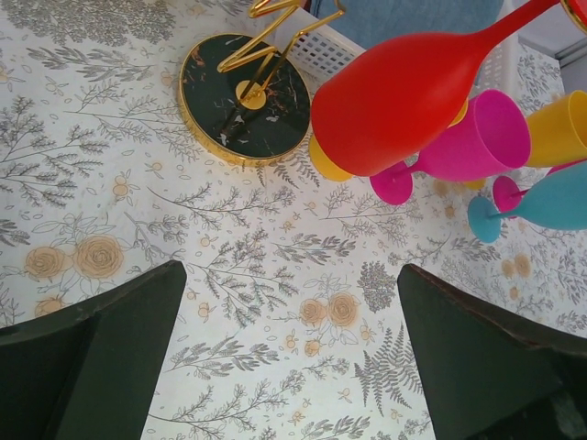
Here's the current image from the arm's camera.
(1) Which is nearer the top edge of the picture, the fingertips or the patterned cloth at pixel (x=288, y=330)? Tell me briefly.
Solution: The fingertips are closer to the top edge than the patterned cloth at pixel (x=288, y=330).
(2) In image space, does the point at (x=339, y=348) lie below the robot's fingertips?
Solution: Yes.
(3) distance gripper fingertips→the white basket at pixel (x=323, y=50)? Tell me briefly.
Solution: The separation between the fingertips and the white basket at pixel (x=323, y=50) measures 31.8 cm.
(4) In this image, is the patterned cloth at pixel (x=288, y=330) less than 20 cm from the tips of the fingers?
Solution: no
